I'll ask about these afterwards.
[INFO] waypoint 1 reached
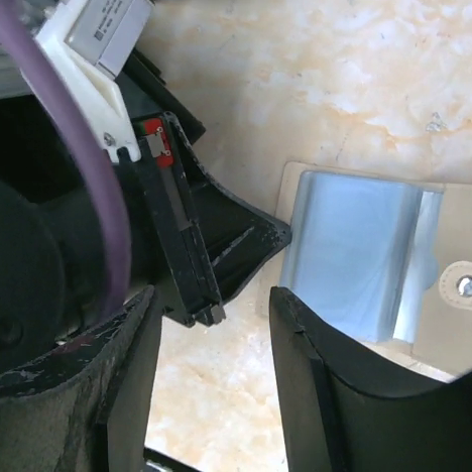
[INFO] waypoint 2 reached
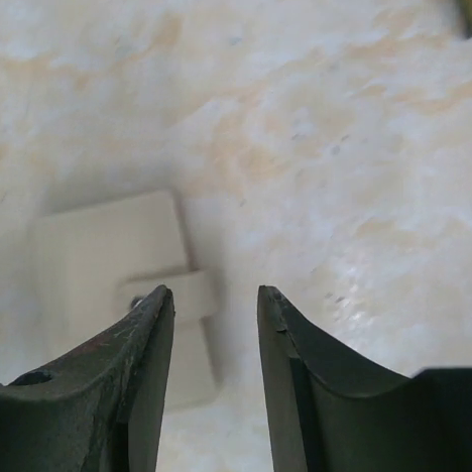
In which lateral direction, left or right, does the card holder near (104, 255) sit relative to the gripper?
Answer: left
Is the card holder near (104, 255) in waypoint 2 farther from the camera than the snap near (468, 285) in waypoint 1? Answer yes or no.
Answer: no
